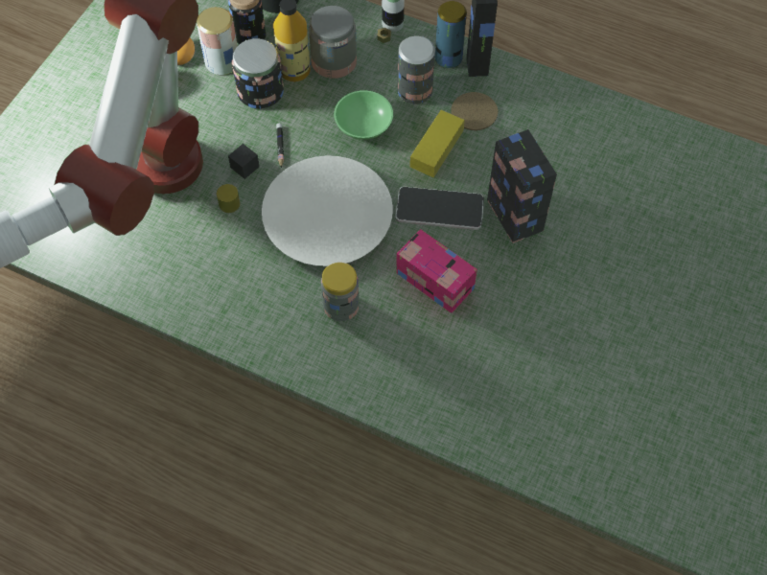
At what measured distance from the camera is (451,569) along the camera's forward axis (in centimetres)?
229.2

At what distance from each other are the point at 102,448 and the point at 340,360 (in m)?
0.81

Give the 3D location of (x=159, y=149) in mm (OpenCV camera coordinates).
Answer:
(-378, -234, 1897)

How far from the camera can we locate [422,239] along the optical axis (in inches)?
74.41

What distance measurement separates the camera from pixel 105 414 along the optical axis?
96.70 inches

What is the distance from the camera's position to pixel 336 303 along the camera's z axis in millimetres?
1830

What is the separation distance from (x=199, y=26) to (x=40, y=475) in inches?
40.13

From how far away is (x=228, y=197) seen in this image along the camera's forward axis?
1968mm

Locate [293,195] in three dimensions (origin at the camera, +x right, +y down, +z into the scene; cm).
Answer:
(-16.0, -16.3, 200.6)

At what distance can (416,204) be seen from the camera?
199.5cm

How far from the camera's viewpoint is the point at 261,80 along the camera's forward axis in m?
2.03

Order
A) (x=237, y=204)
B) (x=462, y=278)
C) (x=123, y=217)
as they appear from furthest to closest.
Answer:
(x=237, y=204)
(x=462, y=278)
(x=123, y=217)

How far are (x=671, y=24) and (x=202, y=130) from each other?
1497 millimetres

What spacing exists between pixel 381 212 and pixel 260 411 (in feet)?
2.24

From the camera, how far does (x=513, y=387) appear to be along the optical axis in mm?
1832

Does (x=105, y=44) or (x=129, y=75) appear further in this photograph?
(x=105, y=44)

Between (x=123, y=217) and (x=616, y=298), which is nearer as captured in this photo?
(x=123, y=217)

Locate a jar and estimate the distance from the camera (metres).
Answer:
(258, 74), 2.021 metres
